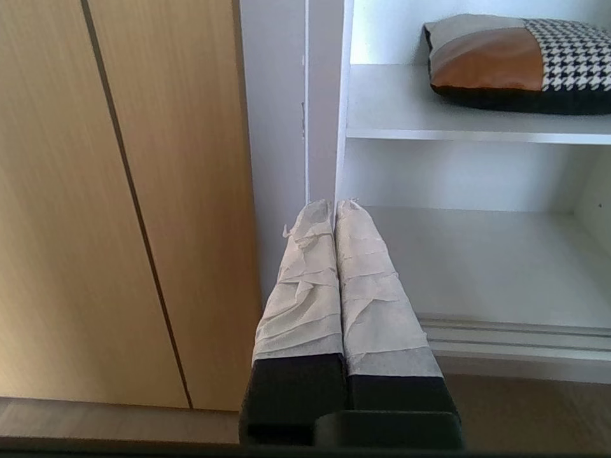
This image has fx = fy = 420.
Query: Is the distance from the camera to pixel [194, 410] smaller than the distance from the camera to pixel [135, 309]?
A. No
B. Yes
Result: A.
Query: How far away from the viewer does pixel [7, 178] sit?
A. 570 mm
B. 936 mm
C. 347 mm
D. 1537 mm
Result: A.
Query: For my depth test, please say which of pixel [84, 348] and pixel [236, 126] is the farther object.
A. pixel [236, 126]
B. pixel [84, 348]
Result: B.
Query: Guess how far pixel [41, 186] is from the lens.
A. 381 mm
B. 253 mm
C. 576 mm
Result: C.
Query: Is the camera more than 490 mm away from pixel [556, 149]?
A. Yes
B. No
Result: A.
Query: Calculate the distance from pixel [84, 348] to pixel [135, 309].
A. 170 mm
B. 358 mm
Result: A.
